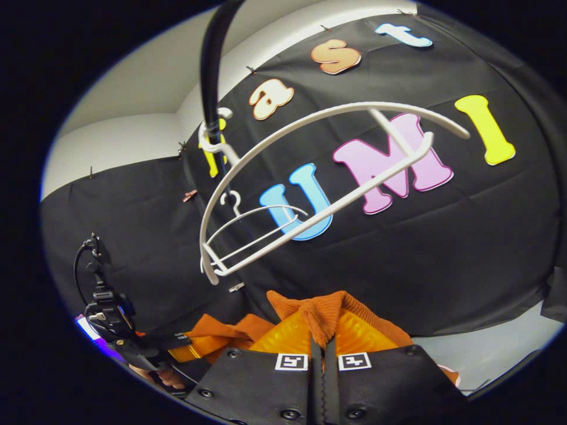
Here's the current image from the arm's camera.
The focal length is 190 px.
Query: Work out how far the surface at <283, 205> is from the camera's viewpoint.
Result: Around 82.6 centimeters.
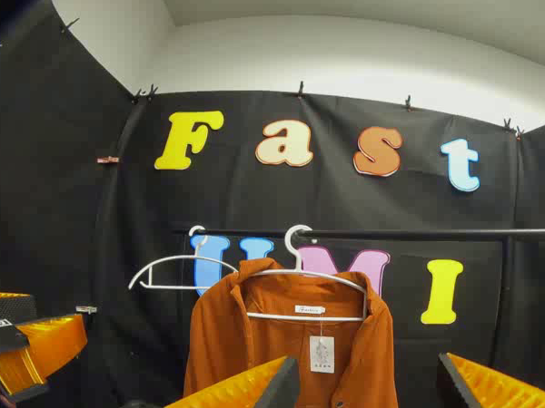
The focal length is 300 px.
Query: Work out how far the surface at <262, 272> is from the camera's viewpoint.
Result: Around 53.4 centimeters.
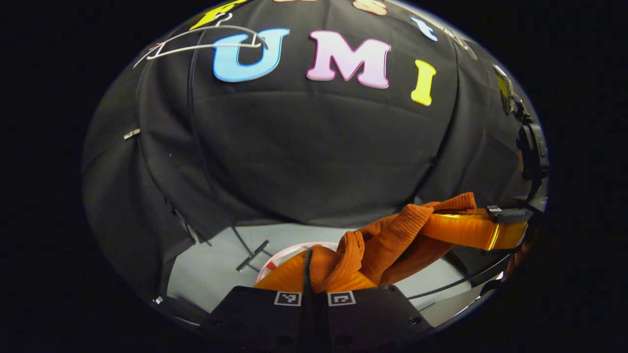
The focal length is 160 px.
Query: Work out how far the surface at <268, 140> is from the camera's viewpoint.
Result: Around 59.5 centimeters.
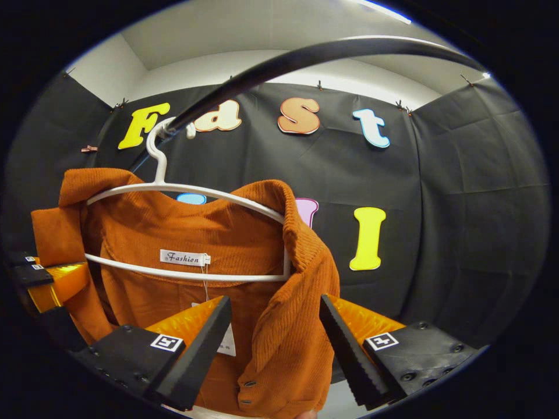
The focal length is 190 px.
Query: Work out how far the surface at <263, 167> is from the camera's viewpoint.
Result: Around 73.4 centimeters.
